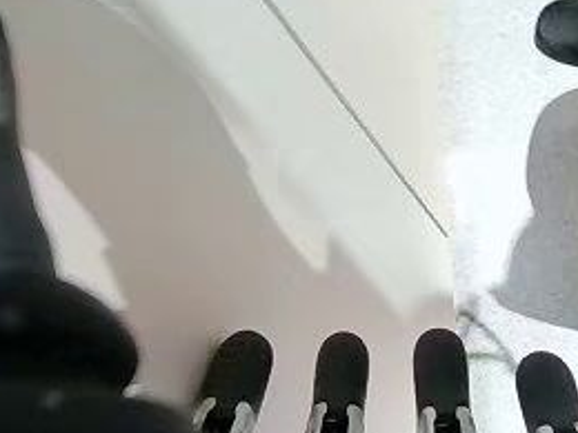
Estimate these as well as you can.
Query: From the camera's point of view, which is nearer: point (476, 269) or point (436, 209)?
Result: Point (436, 209)
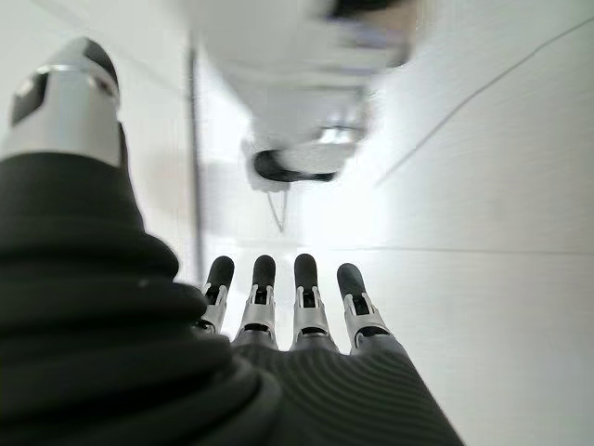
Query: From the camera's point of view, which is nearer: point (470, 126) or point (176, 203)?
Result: Point (176, 203)
